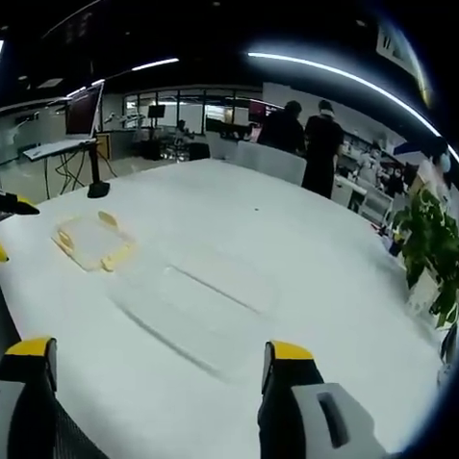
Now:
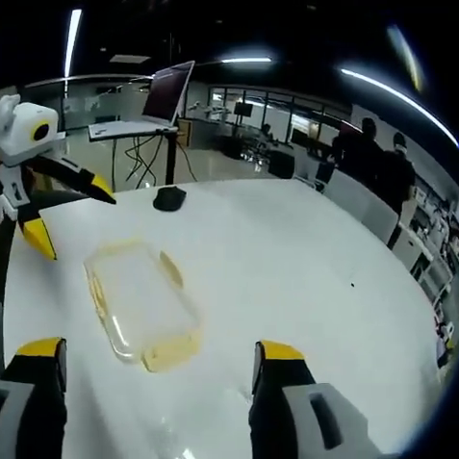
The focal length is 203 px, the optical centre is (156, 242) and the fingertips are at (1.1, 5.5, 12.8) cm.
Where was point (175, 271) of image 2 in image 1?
[111, 219]
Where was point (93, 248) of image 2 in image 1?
[54, 225]
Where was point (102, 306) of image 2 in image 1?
[70, 247]
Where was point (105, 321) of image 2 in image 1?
[73, 255]
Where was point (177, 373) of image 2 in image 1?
[127, 267]
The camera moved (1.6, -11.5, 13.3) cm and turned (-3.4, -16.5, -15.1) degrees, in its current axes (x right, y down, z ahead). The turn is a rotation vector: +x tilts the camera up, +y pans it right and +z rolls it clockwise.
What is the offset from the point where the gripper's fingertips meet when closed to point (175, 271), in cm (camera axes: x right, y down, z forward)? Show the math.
In image 1: (111, 219)
Lens distortion: small
Without the rotation = (111, 219) rotated by (3.4, 16.5, 15.1) degrees = (178, 204)
Parallax in y = 204 - 271 = -67 px
Pixels from centre = 204 - 242 = -38 px
Depth = (focal length * move down - pixels from centre * move ahead) / parallax = (203 * (-11.5) - (-38) * 13.3) / (-67) = (-2334.5 - (-505.4)) / (-67) = -1829.1 / (-67) = 27.3 cm
Right of the camera = (x - centre x) * depth / focal length = (175 - 156) * 27.3 / 203 = 2.6 cm
Down from the camera = (y - centre y) * depth / focal length = (271 - 242) * 27.3 / 203 = 3.9 cm
Offset = (right, down, depth) - fingertips = (2.6, 3.9, 27.3) - (1.1, 5.5, 12.8) = (1.5, -1.6, 14.5) cm
Between the fingers? no
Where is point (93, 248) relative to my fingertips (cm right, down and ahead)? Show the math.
In image 1: (54, 225)
Lens distortion: too large to triangulate
Depth by eye ~ 32.4 cm
Right of the camera ~ -10.4 cm
Down from the camera ~ 1.0 cm
Offset = (right, down, depth) - fingertips = (-10.4, 1.0, 32.4) - (1.1, 5.5, 12.8) = (-11.5, -4.5, 19.6) cm
Between the fingers? no
